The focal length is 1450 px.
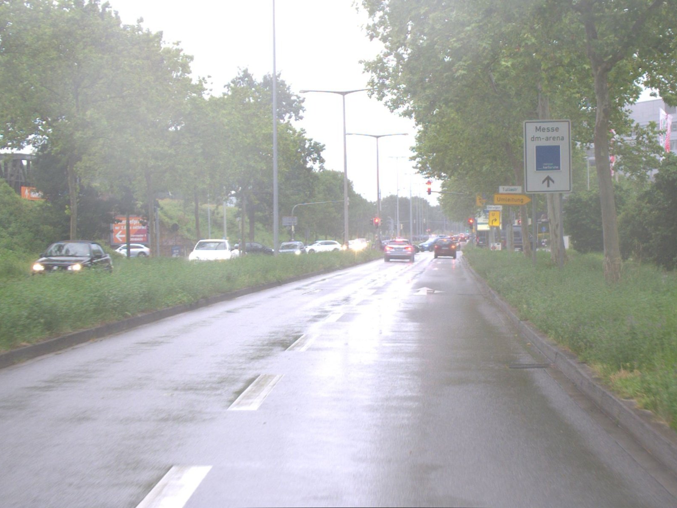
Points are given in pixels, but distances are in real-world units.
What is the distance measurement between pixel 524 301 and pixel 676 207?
3295 centimetres

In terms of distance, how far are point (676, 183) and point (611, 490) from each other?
50087 mm

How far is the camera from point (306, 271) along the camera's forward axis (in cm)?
4771

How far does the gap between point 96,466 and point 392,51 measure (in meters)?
35.1

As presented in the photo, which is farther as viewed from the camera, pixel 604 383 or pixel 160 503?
pixel 604 383

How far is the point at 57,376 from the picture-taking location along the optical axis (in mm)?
14847

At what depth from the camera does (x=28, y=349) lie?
16.6m

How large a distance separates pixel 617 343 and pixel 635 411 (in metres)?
1.95

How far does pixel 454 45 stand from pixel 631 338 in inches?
972

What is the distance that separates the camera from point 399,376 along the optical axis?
48.0 ft

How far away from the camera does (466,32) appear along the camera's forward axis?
38.5m

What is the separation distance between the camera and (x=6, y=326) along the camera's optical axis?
16.1 meters

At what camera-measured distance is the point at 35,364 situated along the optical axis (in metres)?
16.0

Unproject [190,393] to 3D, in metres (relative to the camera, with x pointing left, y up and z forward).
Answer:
(1.36, -1.27, 13.31)

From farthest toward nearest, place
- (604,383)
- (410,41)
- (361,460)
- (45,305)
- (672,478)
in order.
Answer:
1. (410,41)
2. (45,305)
3. (604,383)
4. (361,460)
5. (672,478)

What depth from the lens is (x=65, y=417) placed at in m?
11.5

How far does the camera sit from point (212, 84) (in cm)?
7412

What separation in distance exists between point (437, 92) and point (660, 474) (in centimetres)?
3049

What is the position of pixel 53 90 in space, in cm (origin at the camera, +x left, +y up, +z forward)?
(1146, 652, 5830)

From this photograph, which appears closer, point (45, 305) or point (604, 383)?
point (604, 383)

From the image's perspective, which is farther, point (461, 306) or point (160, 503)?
point (461, 306)

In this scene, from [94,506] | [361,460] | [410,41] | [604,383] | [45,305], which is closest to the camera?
[94,506]

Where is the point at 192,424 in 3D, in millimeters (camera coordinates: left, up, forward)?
(1097, -1275, 10915)
